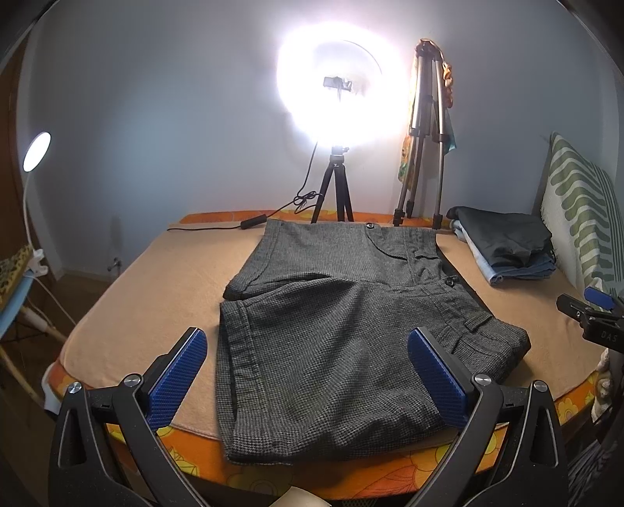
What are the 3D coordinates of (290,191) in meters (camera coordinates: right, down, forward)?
(-0.044, -0.193, 0.655)

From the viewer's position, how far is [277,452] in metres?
0.140

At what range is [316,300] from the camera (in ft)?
1.011

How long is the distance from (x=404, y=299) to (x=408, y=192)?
41.0cm

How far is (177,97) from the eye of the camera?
51.8 cm

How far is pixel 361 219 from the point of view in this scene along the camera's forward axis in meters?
0.618

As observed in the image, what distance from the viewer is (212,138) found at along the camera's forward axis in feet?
1.930

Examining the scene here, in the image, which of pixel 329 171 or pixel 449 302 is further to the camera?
pixel 329 171

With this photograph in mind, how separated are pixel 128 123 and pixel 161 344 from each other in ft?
2.532

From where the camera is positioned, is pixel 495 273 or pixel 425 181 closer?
pixel 495 273

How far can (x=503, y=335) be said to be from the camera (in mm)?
235

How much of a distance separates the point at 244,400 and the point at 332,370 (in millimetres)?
96

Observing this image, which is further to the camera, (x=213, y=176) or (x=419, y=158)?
(x=213, y=176)

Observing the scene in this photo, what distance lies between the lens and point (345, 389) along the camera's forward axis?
0.201m

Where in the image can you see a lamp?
(37, 152)

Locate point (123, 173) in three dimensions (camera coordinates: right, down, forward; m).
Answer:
(-0.677, -0.322, 0.656)

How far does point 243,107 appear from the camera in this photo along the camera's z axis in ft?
1.760

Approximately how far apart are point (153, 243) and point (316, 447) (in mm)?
594

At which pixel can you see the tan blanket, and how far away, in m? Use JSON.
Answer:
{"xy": [156, 296], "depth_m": 0.362}
